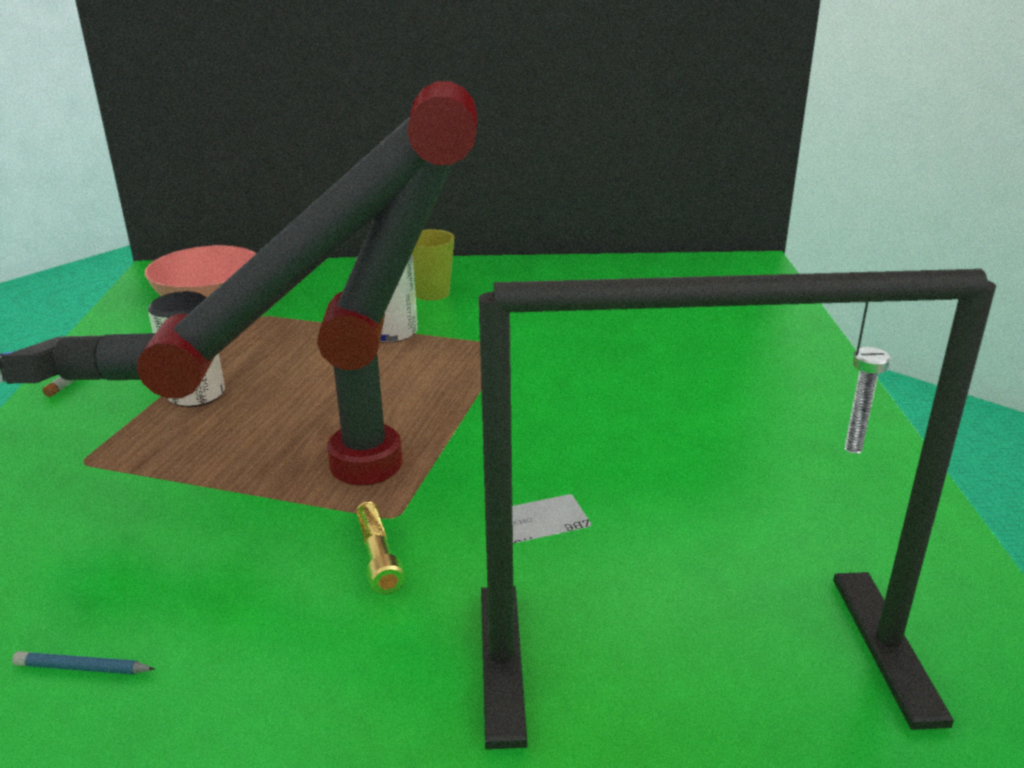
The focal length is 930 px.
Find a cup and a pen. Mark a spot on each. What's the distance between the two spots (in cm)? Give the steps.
Cup: pixel (433, 264), depth ≈ 130.7 cm
Pen: pixel (79, 663), depth ≈ 72.1 cm
Offset across the image ≈ 44.8 cm
Depth offset = 130.7 - 72.1 = 58.6 cm
Straight-line distance = √(offset across the image² + depth offset²) = √(44.8² + 58.6²) = 73.8 cm
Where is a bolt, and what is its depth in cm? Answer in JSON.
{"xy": [864, 393], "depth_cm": 61.5}
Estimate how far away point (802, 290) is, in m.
0.571
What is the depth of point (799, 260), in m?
3.085
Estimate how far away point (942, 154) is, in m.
2.658
